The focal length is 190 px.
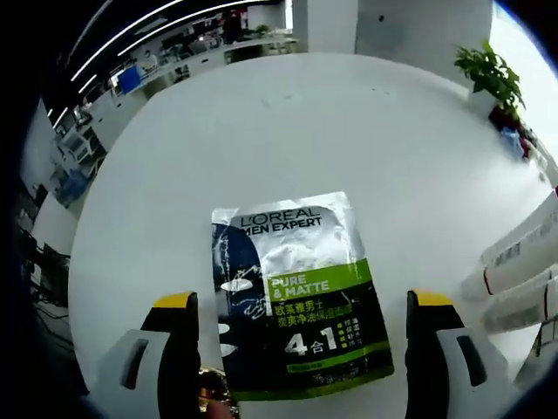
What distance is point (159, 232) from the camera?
146 millimetres

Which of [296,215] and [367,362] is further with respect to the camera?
[296,215]

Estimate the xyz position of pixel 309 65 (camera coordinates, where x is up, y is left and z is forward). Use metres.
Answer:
(0.468, -0.041, 0.435)

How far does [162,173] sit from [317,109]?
243mm

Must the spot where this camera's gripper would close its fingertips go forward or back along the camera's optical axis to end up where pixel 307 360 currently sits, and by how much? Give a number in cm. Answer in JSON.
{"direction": "back", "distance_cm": 3.1}

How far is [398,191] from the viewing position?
164 millimetres

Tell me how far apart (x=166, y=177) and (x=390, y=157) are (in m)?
0.27

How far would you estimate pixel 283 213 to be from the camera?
5.99 inches

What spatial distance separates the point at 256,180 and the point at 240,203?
0.03 m

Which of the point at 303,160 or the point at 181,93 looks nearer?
the point at 303,160

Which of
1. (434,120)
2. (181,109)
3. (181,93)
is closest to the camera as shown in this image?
(434,120)

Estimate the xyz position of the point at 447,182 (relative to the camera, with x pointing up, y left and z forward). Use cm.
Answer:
(4.1, -19.1, 17.3)

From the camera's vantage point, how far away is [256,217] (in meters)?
0.15

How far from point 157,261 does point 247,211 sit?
3.96 inches

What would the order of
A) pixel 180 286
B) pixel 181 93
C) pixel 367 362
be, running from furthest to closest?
pixel 181 93 → pixel 180 286 → pixel 367 362

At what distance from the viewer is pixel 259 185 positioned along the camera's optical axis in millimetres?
171

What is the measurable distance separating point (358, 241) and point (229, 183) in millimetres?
132

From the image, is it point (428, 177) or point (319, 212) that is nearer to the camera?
point (319, 212)

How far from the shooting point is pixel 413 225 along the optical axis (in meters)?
0.14

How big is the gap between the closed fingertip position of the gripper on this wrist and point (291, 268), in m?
0.01

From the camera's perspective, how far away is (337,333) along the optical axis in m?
0.10

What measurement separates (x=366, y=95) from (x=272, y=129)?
22.5 centimetres

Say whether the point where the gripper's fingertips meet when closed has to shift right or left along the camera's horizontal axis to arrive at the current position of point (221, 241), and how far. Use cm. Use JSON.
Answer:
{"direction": "left", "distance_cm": 5.9}

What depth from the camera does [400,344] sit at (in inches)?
3.67

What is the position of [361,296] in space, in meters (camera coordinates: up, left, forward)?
(-0.057, -0.045, 0.115)

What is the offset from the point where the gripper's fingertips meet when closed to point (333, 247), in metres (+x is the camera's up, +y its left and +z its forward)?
(0.026, -0.030, 0.013)

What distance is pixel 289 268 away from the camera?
130mm
